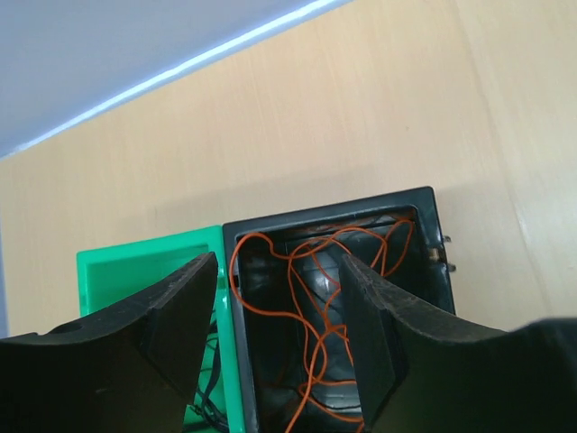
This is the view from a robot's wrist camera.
Relative to the green box at (113, 272), the gripper is on the right.
Vertical direction in the photo, the black bin at (269, 342) to the green box at (113, 272): up.
Relative to the black bin at (269, 342), the green box at (113, 272) is on the left in the image.
